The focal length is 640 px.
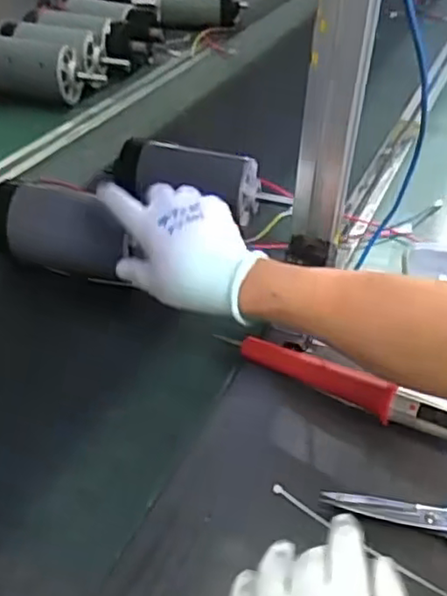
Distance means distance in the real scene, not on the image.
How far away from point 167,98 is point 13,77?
0.240 metres

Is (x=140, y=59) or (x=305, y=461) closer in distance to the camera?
(x=305, y=461)

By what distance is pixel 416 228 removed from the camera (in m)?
0.817

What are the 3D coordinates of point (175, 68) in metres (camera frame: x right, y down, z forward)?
(-0.080, -0.393, 1.253)

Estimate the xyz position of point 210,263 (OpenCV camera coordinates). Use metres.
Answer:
(-0.009, -0.023, 0.535)

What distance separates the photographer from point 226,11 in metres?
1.414

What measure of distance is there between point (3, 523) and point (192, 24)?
1237 millimetres

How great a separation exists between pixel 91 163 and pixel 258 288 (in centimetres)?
51.4

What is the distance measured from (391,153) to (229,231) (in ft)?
1.744

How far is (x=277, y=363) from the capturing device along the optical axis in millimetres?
566

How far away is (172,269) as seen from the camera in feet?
1.781

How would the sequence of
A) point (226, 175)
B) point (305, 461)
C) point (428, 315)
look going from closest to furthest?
point (428, 315)
point (305, 461)
point (226, 175)

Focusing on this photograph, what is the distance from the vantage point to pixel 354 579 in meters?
0.322

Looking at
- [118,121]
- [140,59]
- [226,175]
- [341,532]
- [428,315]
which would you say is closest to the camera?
[341,532]

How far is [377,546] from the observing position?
427mm

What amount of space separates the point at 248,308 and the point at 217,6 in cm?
106.5

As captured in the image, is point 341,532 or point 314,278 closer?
point 341,532

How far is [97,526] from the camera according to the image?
437 millimetres

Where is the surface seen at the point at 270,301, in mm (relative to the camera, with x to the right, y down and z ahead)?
(37, 6, 491)

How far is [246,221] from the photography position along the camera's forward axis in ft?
2.557

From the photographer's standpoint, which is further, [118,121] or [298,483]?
[118,121]

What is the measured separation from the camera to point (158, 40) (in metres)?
1.259
